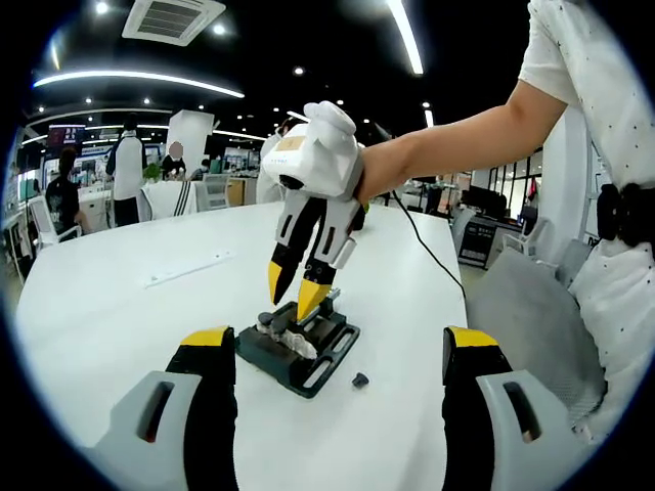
Can you tell me which is farther away, the point at (432, 350) or the point at (219, 132)? Use a full sentence.
Out of the point at (432, 350) and the point at (219, 132), the one further from the camera is the point at (219, 132).
From this vantage point, how far off is the point at (249, 147)? In mm, please. Use a full sentence.
From the viewpoint of this photo, the point at (249, 147) is 5784 millimeters away.
Which is the more distant of the point at (415, 234) and the point at (330, 385)? Use a full sentence.
Of the pair the point at (415, 234) and the point at (330, 385), the one farther out is the point at (415, 234).
